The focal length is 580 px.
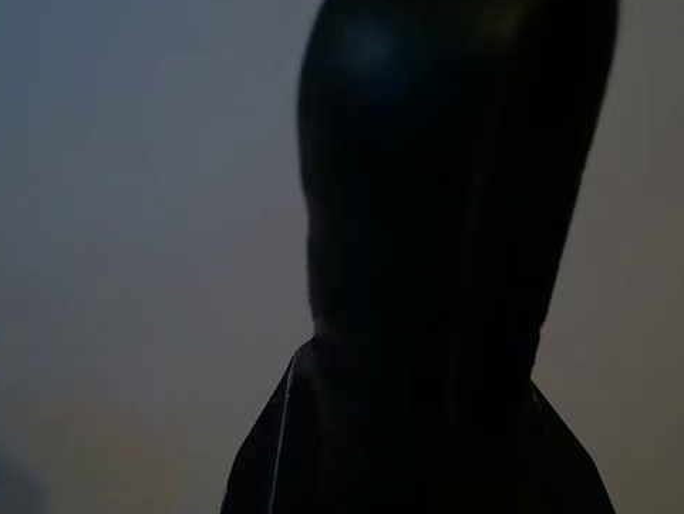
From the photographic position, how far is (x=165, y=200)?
329 mm

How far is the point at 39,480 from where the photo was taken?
417 mm

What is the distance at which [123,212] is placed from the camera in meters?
0.333

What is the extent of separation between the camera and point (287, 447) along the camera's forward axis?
0.070 m

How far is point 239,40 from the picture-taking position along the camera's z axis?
293 millimetres

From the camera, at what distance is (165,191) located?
0.327m

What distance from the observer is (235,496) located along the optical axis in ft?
0.267
